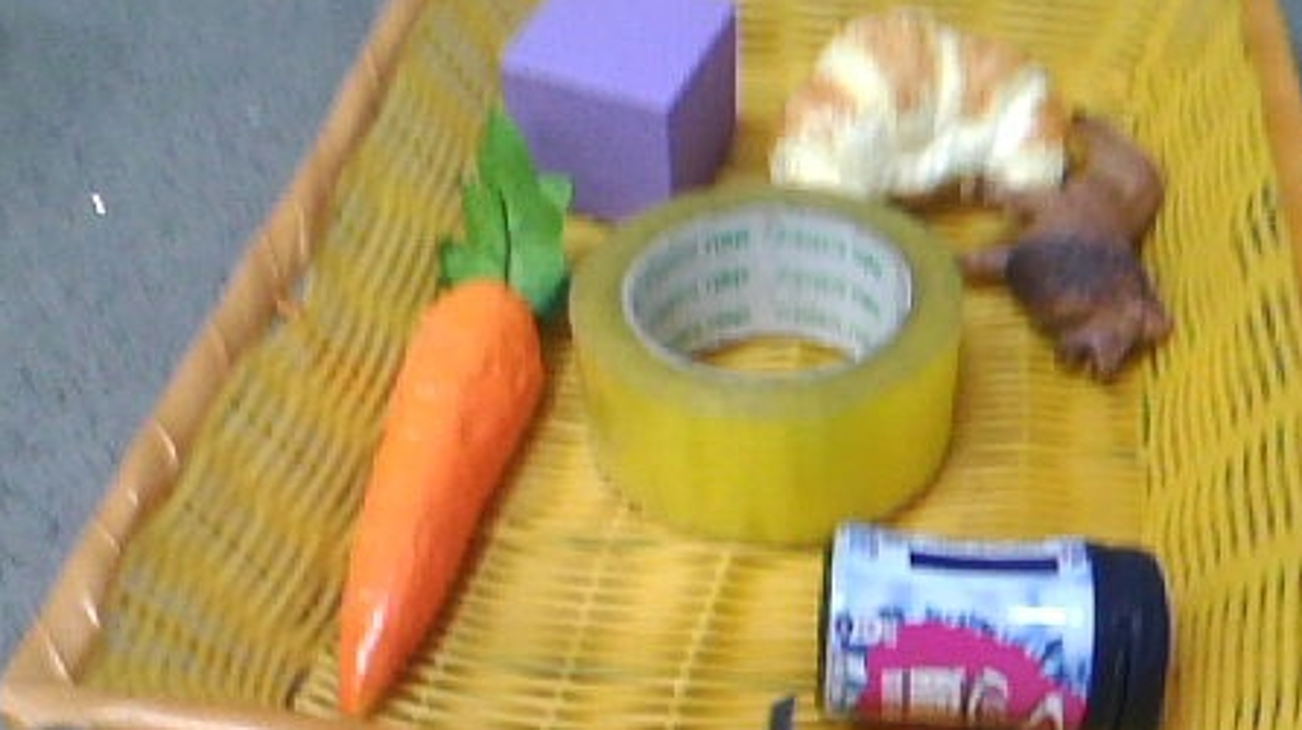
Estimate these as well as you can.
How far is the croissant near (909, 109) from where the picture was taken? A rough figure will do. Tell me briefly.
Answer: The camera sees the croissant near (909, 109) at a depth of 47 cm.
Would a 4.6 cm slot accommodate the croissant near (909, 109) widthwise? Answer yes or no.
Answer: no
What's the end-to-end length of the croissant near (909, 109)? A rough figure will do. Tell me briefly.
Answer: The estimate for the length of the croissant near (909, 109) is 9 cm.
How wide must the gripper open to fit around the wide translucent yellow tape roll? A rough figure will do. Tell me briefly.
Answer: The wide translucent yellow tape roll is approximately 10 cm in width.
